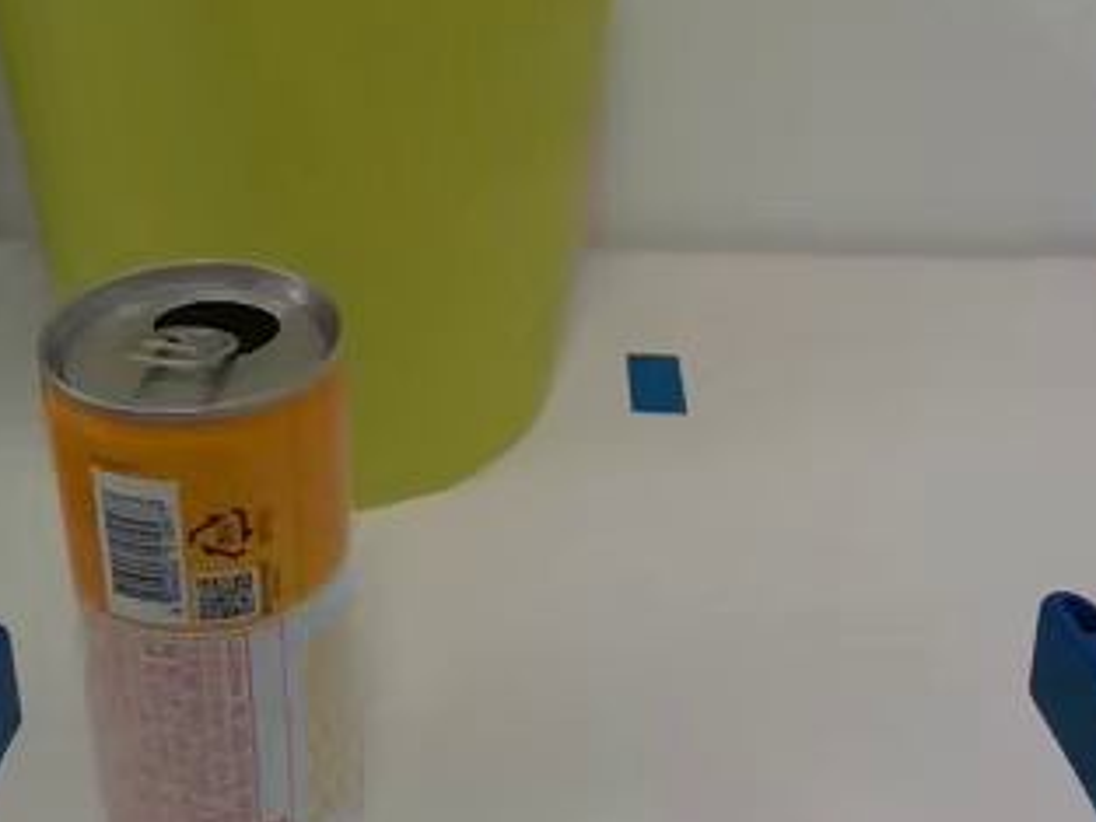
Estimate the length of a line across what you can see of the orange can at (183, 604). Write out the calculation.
Real size ≈ 4.6 cm
Endpoints: (83, 609), (346, 597)
Size in the image = √((346 - 83)² + (609 - 597)²) = 263 px
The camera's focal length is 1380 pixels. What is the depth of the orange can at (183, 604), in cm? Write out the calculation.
Depth = focal length × real size / size in the image = 1380 × 4.6 / 263 = 24.1 cm
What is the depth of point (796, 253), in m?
0.575
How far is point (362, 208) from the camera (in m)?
0.363
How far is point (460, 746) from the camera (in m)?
0.332
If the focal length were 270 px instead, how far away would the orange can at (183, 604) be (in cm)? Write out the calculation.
Depth = focal length × real size / size in the image = 270 × 4.6 / 263 = 4.7 cm
